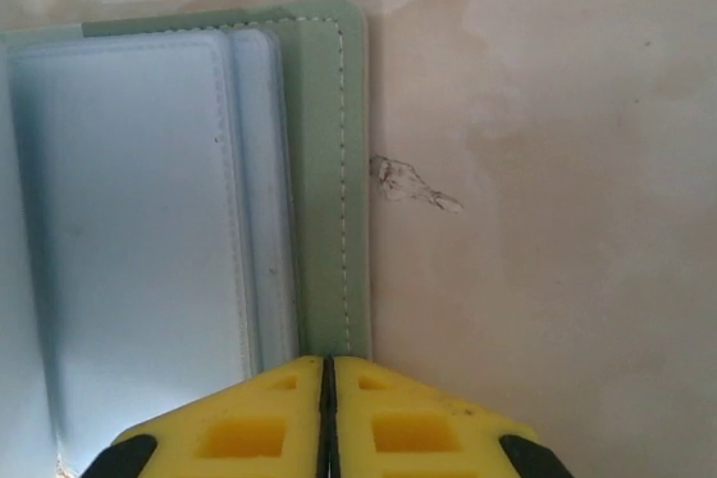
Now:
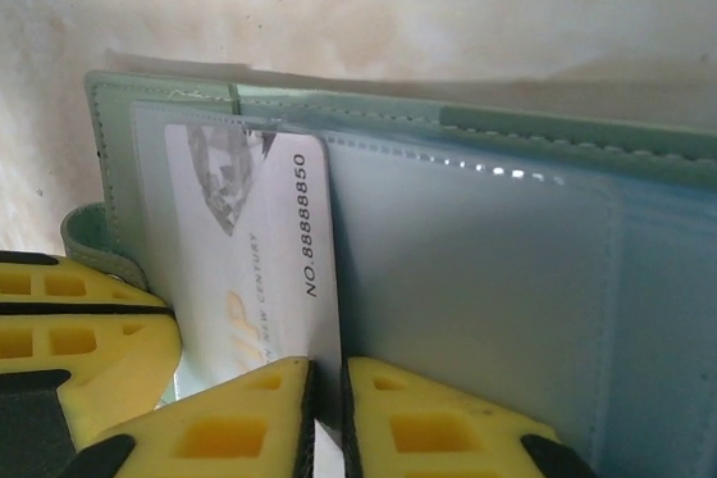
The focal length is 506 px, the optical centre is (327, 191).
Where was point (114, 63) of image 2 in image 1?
out of view
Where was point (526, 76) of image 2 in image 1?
[165, 10]
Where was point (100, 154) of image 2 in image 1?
out of view
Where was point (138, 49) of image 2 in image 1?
out of view
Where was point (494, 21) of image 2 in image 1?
out of view
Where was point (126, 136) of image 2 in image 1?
out of view
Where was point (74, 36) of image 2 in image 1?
out of view
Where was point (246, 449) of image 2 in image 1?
on the gripper
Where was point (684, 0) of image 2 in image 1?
out of view
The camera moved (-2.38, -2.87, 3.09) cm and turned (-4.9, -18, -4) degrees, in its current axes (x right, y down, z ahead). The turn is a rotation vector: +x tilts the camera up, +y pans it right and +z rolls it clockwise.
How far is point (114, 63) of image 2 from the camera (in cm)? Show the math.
Same point in image 1: out of view, so can't triangulate
Depth ≈ 13.4 cm
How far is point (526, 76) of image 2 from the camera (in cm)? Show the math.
Same point in image 1: (165, 10)
Lens distortion: small
With the camera's turn undone = (165, 10) rotated by (4.9, 18, 4) degrees = (341, -37)
Shift in x = 341 - 526 = -185 px
Pixels from centre = 341 - 327 = 14 px
Depth = (focal length × move right - pixels from centre × move ahead) / shift = (506 × (-2.38) - 14 × 3.09) / (-185) = (-1204.28 - 43.26) / (-185) = -1247.54 / (-185) = 6.7 cm
